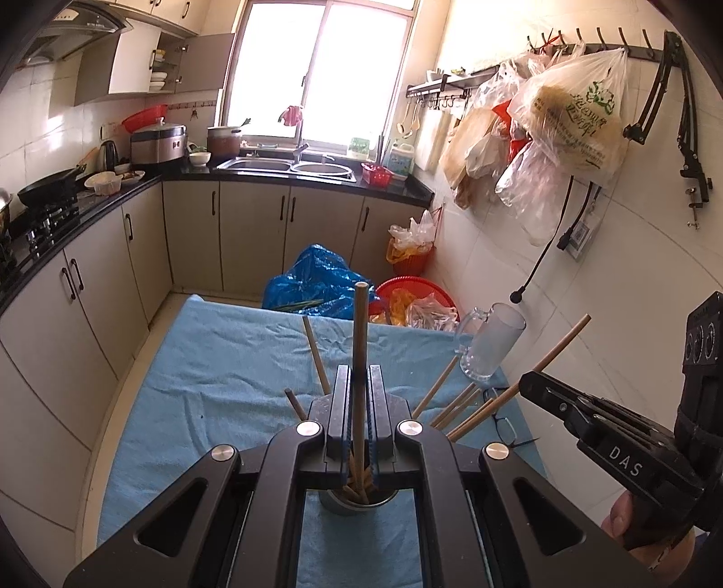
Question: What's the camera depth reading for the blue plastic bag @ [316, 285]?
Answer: about 0.881 metres

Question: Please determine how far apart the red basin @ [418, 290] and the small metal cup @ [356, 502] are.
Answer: about 0.831 metres

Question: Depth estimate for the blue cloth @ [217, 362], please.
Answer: about 0.420 metres

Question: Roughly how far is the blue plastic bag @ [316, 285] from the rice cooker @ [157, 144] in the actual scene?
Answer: about 1.116 metres

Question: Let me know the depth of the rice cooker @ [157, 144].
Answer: about 0.929 metres

